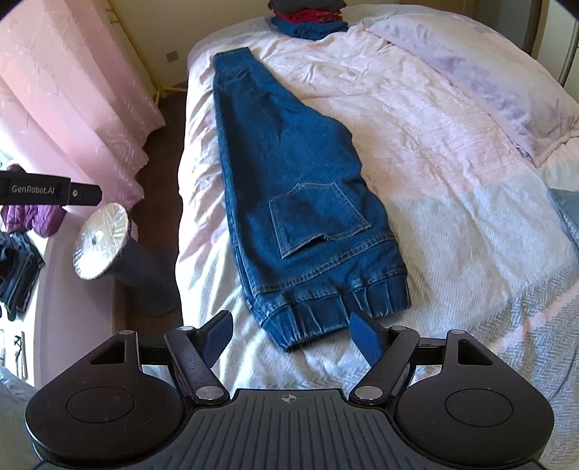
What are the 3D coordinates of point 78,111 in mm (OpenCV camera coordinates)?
(-830, -546, 717)

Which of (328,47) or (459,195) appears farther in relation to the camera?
(328,47)

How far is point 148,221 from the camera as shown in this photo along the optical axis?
4.037 ft

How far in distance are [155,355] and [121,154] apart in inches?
57.22

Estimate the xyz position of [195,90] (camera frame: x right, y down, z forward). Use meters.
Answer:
(-0.263, -0.449, 0.635)

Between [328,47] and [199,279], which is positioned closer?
[199,279]

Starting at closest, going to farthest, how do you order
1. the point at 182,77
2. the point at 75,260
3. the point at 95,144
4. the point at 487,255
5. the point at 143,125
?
the point at 487,255
the point at 75,260
the point at 95,144
the point at 143,125
the point at 182,77

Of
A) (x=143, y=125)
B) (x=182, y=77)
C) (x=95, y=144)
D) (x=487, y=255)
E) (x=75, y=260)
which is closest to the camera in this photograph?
(x=487, y=255)

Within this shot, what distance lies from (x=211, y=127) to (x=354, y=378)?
546 mm

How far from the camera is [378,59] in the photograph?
64.6 centimetres

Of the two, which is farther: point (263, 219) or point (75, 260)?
point (75, 260)

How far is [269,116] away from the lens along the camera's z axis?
50.9 cm

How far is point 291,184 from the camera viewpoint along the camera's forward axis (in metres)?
0.415

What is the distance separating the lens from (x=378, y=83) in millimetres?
577

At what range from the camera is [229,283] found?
36.8 centimetres

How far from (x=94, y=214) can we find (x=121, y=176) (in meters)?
0.426

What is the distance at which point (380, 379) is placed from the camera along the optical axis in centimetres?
6.3

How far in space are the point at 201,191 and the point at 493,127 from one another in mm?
690

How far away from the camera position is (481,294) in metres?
0.312

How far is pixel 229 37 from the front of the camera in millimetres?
833

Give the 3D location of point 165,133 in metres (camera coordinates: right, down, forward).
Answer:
(-0.828, -0.786, 1.562)

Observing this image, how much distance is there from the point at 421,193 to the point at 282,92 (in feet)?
1.221

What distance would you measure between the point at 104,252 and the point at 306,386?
26.08 inches
